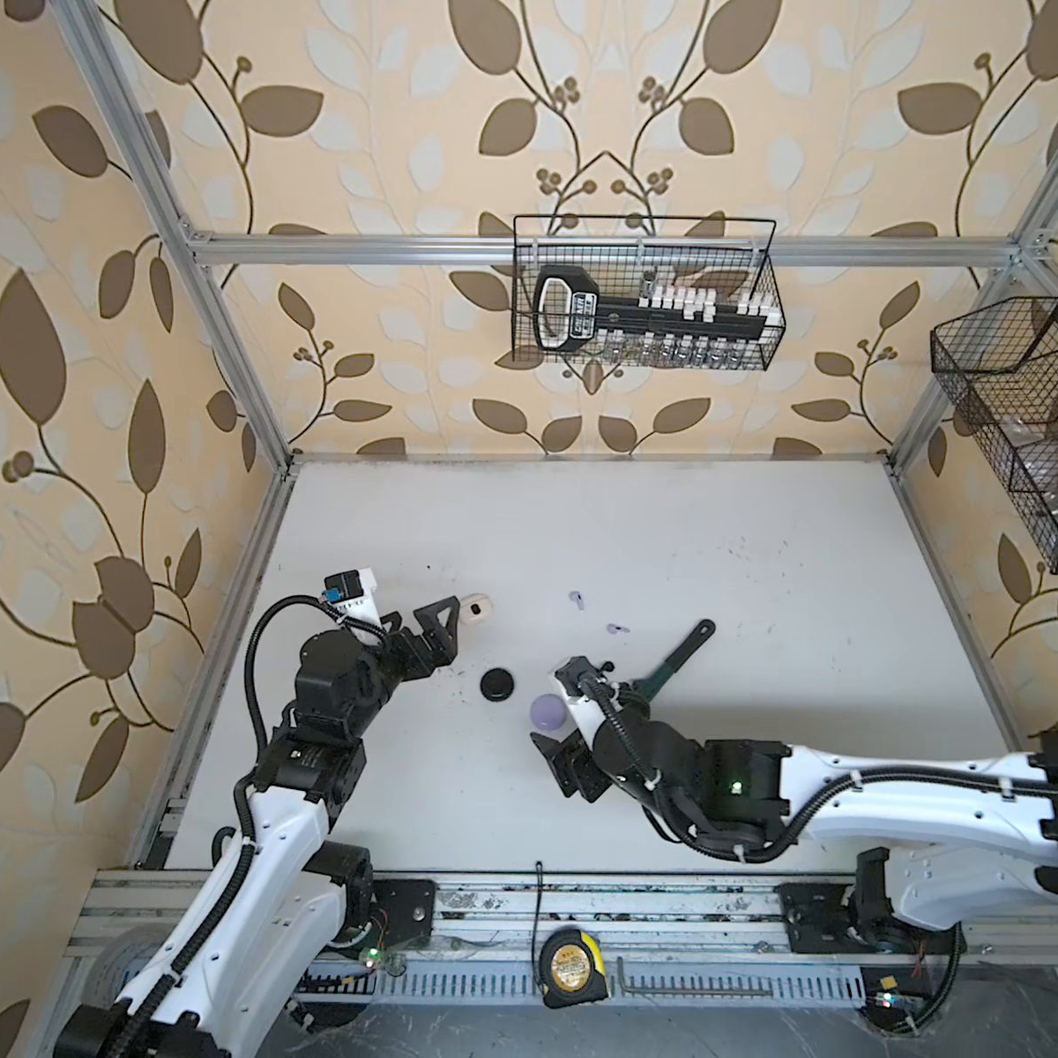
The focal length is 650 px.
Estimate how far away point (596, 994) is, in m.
0.680
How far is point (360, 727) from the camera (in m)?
0.652
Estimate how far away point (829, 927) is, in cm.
73.6
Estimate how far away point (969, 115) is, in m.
0.812
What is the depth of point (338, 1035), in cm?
68.4
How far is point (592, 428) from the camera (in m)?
1.213
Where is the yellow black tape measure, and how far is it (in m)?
(573, 969), 0.690 m
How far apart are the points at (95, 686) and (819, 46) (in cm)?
114.6
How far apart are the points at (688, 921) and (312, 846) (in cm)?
45.8
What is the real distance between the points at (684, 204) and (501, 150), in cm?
25.8
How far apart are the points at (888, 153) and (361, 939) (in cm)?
115.5
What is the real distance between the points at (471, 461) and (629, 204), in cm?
53.3
